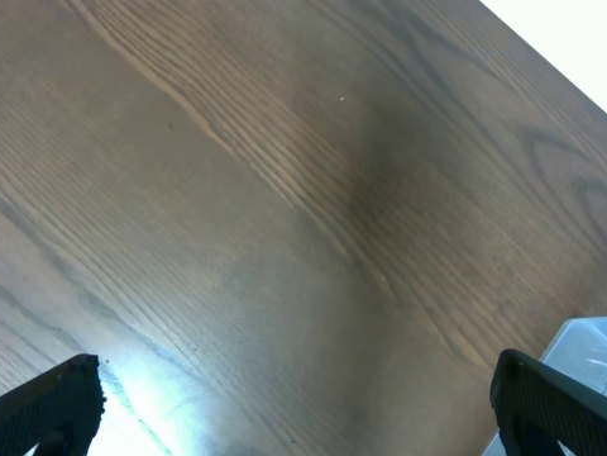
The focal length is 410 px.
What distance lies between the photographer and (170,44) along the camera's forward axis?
1.415 ft

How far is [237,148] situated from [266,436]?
0.284 meters

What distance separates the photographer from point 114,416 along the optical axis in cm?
36.5

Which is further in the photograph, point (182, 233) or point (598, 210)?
point (598, 210)

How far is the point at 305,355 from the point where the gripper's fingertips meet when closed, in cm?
32.1

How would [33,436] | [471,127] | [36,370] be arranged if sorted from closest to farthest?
[33,436] < [36,370] < [471,127]

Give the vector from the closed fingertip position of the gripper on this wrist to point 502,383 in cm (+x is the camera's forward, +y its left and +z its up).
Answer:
(0.0, -5.0, -0.2)

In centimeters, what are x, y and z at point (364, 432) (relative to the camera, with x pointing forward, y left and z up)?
(40.1, -5.9, -19.9)

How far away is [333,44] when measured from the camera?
0.464 meters

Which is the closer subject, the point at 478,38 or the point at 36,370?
the point at 36,370

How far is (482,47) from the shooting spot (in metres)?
0.498

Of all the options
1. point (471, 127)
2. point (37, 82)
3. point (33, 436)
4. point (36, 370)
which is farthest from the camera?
point (471, 127)

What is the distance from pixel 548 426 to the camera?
0.079 meters

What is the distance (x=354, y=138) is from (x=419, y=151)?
7.4 centimetres

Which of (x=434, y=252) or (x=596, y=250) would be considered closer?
(x=434, y=252)

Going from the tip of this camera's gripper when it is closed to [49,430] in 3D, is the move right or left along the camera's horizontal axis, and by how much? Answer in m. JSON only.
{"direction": "left", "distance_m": 0.044}

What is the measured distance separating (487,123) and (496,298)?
20.0cm

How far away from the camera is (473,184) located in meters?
0.466

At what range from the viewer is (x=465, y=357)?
0.431m

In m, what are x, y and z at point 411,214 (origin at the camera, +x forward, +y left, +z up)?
(0.447, -0.116, 0.014)

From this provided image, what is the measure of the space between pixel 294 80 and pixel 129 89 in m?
0.173

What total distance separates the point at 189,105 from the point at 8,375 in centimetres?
30.6

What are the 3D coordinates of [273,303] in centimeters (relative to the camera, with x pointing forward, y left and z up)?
(40.6, 3.0, -7.4)

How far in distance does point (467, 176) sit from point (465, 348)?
0.613 feet

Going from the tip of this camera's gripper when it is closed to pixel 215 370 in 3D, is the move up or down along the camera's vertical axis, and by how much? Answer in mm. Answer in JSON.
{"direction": "down", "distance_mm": 101}

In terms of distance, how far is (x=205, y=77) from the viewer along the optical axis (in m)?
0.432

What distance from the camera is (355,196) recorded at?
1.441ft
